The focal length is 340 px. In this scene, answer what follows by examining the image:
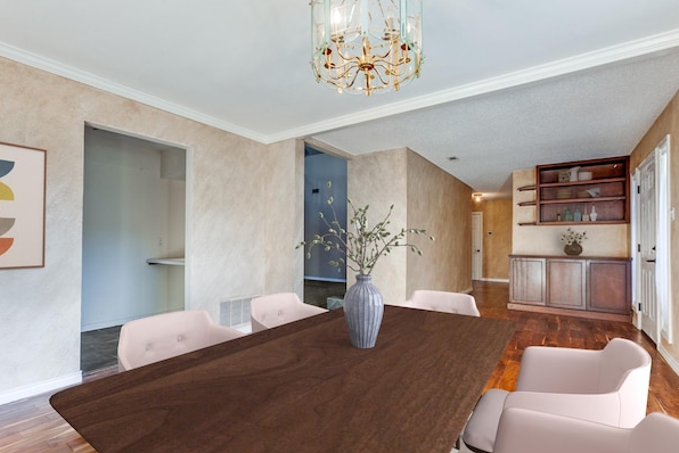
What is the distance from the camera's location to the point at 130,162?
4598 millimetres

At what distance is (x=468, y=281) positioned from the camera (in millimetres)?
7748

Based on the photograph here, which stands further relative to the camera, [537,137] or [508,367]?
[537,137]

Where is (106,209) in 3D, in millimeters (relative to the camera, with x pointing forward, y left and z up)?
(4383, 2965, 209)

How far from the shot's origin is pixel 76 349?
8.94 ft

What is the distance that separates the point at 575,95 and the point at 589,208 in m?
3.26

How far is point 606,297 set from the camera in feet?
16.0

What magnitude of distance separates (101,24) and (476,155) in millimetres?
4547

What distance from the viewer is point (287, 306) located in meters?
2.25

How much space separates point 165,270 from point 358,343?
444 centimetres

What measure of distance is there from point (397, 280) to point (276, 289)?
162 centimetres

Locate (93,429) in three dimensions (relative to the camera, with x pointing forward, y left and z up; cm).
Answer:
(77, 55, -46)

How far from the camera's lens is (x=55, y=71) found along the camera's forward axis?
8.57 feet

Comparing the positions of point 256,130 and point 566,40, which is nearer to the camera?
point 566,40

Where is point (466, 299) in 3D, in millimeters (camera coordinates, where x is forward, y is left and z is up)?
(2228, -828, -479)

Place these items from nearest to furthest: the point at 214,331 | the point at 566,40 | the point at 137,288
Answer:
1. the point at 214,331
2. the point at 566,40
3. the point at 137,288

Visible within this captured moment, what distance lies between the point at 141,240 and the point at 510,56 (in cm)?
477

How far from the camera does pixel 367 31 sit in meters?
1.50

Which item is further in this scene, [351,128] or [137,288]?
[137,288]

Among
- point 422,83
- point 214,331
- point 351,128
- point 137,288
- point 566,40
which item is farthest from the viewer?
point 137,288

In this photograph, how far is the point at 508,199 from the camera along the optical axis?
919 centimetres

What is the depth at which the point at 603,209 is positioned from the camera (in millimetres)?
5395

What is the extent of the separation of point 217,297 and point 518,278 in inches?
183
